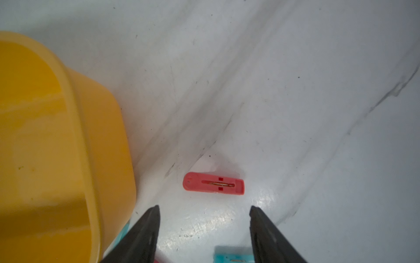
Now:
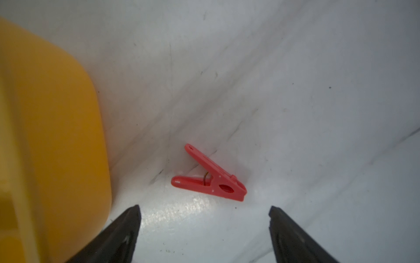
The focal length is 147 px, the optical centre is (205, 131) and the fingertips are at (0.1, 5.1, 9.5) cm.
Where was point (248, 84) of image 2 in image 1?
[233, 85]
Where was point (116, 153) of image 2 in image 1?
[137, 155]
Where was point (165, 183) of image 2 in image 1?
[178, 175]
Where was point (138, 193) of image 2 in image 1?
[156, 186]
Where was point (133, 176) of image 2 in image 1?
[151, 172]
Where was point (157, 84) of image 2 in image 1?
[164, 96]
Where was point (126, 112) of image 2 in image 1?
[143, 121]
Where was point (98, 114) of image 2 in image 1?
[122, 124]
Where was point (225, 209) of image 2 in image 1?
[229, 198]
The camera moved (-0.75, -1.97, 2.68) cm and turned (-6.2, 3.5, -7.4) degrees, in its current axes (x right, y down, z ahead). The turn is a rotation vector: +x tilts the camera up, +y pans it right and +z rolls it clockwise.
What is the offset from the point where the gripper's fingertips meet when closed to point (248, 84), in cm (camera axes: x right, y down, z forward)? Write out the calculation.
Match in image 1: (233, 85)
Lens distortion: small
Without the rotation = (233, 85) rotated by (6.2, -3.5, 7.4) degrees = (232, 71)
Disparity in x = 232 - 248 = -16 px
Pixels from centre = 232 - 205 = 27 px
Depth = (focal length * move right - pixels from centre * move ahead) / disparity = (147 * (-0.75) - 27 * 2.68) / (-16) = (-110.25 - 72.36) / (-16) = -182.61 / (-16) = 11.4 cm
Right of the camera ≈ 3.3 cm
Down from the camera ≈ -3.4 cm
Offset = (right, down, depth) - fingertips = (3.3, -3.4, 11.4) - (0.1, 5.1, 9.5) = (3.2, -8.5, 1.9) cm
Would closing now pinch that exact spot? no
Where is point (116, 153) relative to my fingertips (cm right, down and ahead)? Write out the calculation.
Match in image 1: (137, 155)
Lens distortion: small
Without the rotation = (137, 155) rotated by (6.2, -3.5, 7.4) degrees = (125, 130)
Disparity in y = 130 - 153 = -23 px
Pixels from centre = 130 - 131 = -1 px
Depth = (focal length * move down - pixels from centre * move ahead) / disparity = (147 * (-1.97) - (-1) * 2.68) / (-23) = (-289.59 - (-2.68)) / (-23) = -286.91 / (-23) = 12.5 cm
Right of the camera = (x - centre x) * depth / focal length = (116 - 205) * 12.5 / 147 = -7.6 cm
Down from the camera = (y - centre y) * depth / focal length = (153 - 131) * 12.5 / 147 = 1.9 cm
Offset = (right, down, depth) - fingertips = (-7.6, 1.9, 12.5) - (0.1, 5.1, 9.5) = (-7.7, -3.2, 3.0) cm
Would closing now pinch that exact spot? no
